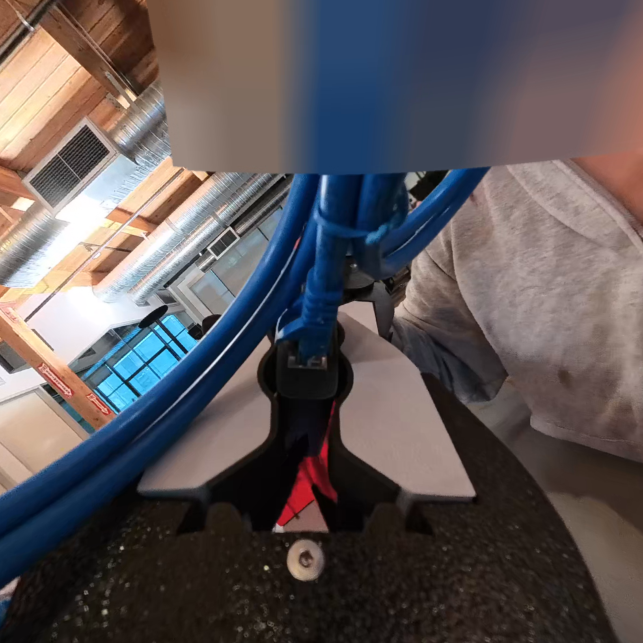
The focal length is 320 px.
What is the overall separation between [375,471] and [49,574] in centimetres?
5.9

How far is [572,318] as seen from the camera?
0.259 metres

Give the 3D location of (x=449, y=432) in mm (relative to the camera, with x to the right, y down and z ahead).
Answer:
(30, 27, 76)

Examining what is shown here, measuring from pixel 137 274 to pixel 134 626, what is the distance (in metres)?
5.625

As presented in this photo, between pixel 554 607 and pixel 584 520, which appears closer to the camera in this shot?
pixel 554 607

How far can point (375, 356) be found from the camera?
10.1 cm

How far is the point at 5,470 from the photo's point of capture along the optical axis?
3.263 metres

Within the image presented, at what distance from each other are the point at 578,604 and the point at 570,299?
26.4cm

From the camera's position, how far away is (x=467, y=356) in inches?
15.95

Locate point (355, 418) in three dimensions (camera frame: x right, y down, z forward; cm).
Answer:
(0.8, 2.5, 7.8)

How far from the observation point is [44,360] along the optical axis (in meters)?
3.134

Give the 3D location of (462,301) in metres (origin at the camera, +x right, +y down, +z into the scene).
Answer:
(0.160, -0.021, 0.375)

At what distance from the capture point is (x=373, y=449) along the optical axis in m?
0.070

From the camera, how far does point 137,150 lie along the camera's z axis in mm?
2440

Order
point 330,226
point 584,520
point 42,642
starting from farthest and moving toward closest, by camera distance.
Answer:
point 584,520 > point 330,226 > point 42,642

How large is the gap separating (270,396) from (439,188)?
0.078m

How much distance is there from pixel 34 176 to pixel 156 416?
3.156m

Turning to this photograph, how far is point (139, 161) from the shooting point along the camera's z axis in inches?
99.07

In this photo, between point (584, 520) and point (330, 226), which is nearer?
point (330, 226)

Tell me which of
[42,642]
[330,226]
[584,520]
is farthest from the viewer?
[584,520]

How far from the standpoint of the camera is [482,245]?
31.3 centimetres

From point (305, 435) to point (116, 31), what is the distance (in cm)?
369.7
